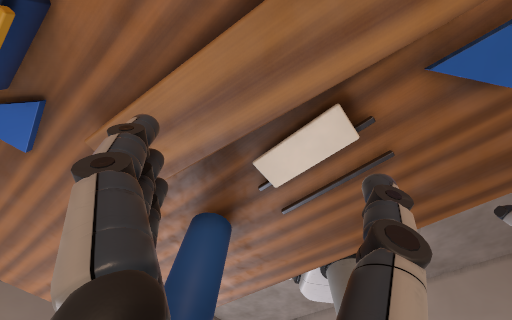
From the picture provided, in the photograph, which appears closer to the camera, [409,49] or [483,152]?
[409,49]

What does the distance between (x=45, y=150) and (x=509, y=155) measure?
65.5 cm

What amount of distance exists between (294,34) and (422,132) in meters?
0.208

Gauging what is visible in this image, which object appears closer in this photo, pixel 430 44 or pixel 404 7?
pixel 404 7

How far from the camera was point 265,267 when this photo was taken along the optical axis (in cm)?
42.0

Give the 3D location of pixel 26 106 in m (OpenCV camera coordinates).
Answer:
(-0.294, -0.069, 0.258)

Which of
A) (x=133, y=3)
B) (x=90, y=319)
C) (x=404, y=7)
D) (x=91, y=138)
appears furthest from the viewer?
(x=91, y=138)

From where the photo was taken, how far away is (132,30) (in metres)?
0.219

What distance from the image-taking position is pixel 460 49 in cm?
20.9

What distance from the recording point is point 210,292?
10.01 inches

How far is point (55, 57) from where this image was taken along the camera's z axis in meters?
0.236

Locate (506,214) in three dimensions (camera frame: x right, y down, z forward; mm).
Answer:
(214, 46, 172)

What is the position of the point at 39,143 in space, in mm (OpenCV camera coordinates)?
(-319, -24, 297)

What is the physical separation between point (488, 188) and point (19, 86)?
2.155 ft

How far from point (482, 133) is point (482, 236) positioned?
182.7 cm

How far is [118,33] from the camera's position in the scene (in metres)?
0.221

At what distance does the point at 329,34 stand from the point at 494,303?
2.234 metres

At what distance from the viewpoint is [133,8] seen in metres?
0.209

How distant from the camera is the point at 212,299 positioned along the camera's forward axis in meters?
0.253

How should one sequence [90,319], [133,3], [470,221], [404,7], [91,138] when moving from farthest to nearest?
1. [470,221]
2. [91,138]
3. [133,3]
4. [404,7]
5. [90,319]

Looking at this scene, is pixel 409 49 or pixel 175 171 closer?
pixel 409 49

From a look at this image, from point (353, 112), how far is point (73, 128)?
0.378 meters

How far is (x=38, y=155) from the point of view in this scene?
308mm
